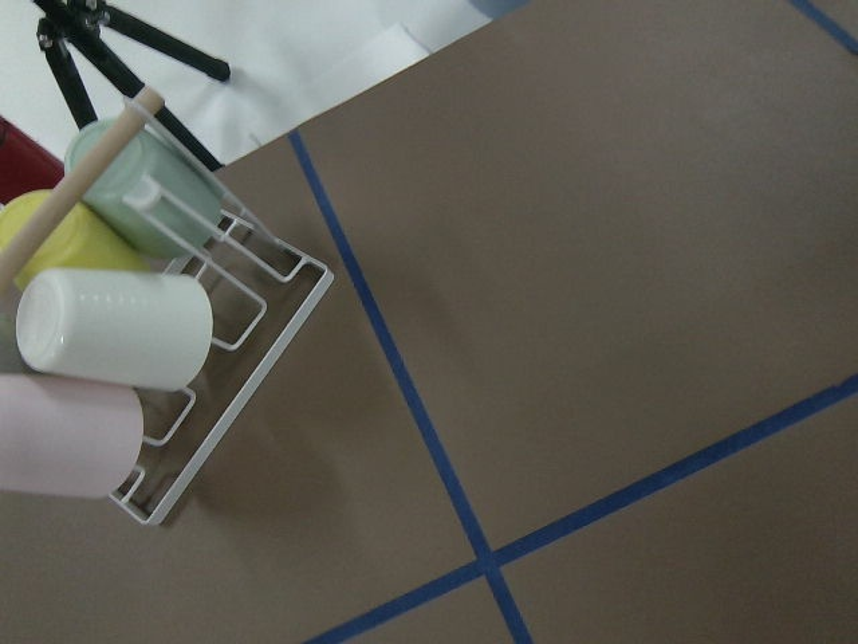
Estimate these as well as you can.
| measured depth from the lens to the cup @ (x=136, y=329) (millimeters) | 352 |
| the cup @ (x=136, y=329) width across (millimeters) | 63 |
